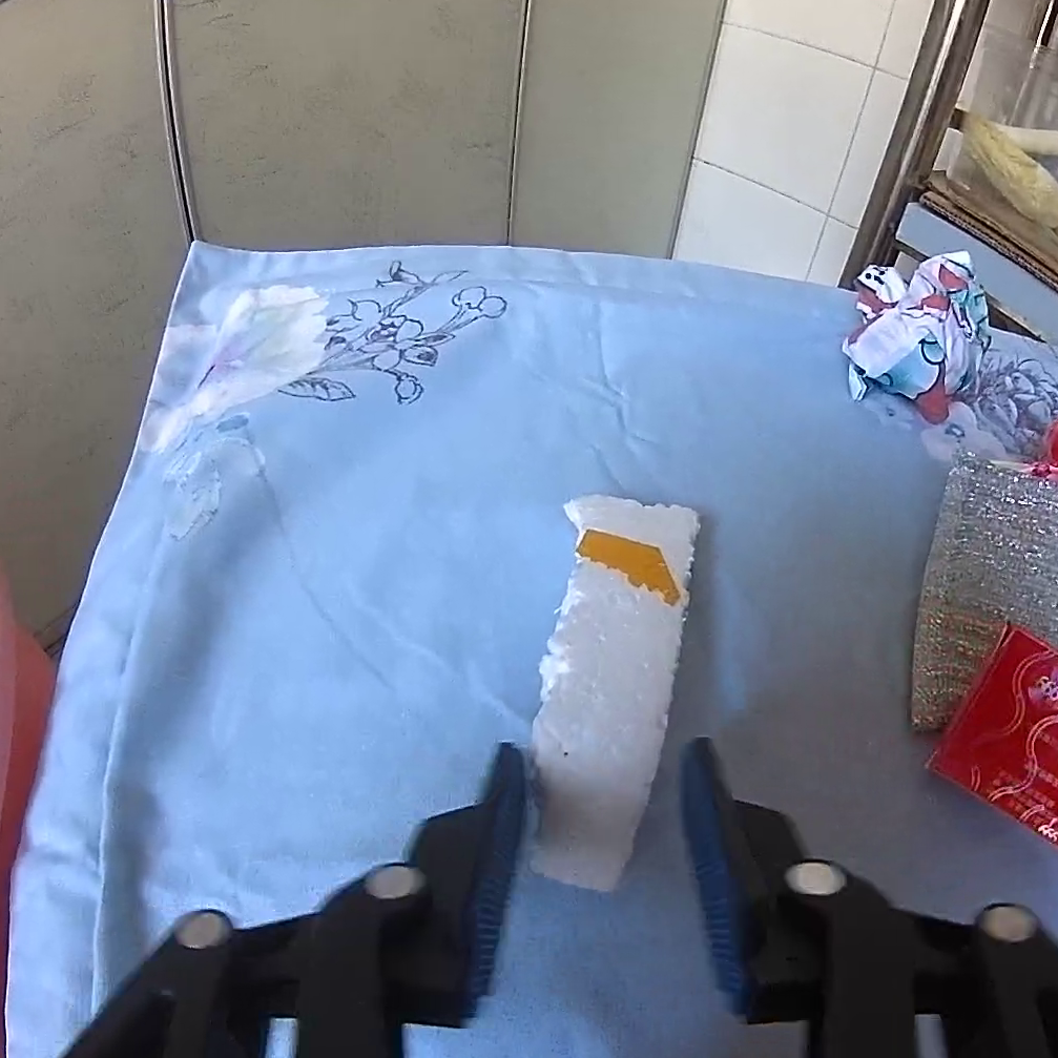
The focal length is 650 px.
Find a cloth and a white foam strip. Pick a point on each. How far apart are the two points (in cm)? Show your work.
Cloth: at (295, 621), depth ≈ 14.5 cm
White foam strip: at (617, 669), depth ≈ 13.1 cm
Offset in the image plane ≈ 7.8 cm
Depth offset = 14.5 - 13.1 = 1.4 cm
Straight-line distance = √(offset in the image plane² + depth offset²) = √(7.8² + 1.4²) = 7.9 cm
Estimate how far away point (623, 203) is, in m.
0.840
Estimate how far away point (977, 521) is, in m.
0.167
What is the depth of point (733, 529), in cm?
18.3
